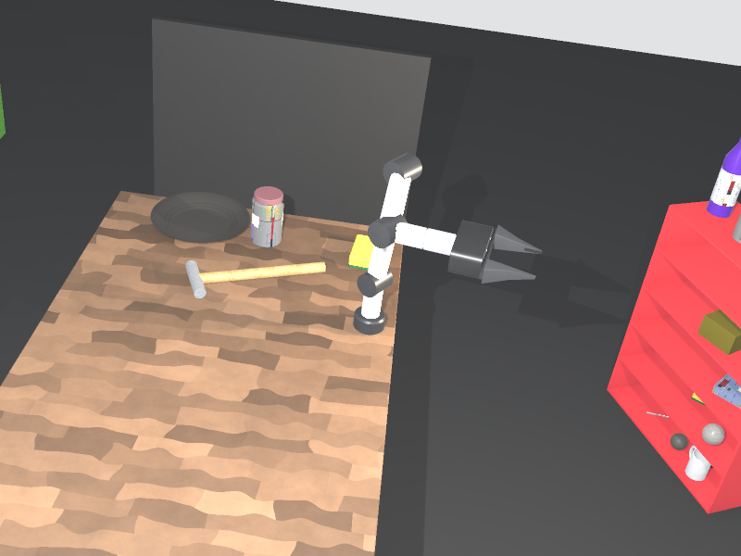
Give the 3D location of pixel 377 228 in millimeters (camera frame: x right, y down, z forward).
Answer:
(13, -90, 1714)

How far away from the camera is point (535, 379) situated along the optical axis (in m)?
3.424

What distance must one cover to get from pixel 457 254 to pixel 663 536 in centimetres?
164.3

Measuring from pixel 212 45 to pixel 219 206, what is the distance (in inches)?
18.47

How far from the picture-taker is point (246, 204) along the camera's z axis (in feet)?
9.108

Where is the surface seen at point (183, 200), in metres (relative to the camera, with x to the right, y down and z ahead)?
(-0.463, -0.192, 2.344)

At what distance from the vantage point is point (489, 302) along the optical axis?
3792 millimetres

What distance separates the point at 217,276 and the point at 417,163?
0.557 m

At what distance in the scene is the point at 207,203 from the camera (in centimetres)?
235.5

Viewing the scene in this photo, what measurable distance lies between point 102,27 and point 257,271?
413.9cm

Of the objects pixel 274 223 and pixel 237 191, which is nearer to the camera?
pixel 274 223

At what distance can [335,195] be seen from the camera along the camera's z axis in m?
2.738

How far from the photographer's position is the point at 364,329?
1.997 metres

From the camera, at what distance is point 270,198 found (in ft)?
7.118

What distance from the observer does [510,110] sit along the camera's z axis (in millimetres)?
5401

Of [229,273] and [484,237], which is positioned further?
[229,273]

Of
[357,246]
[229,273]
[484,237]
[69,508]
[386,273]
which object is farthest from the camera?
[357,246]
